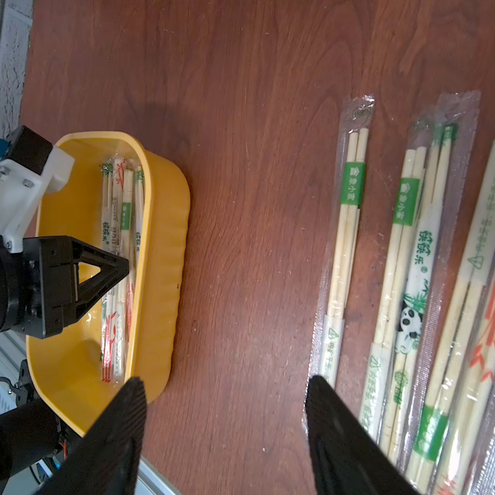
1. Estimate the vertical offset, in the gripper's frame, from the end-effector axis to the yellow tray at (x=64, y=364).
17.7cm down.
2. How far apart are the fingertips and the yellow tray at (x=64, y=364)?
30.1cm.
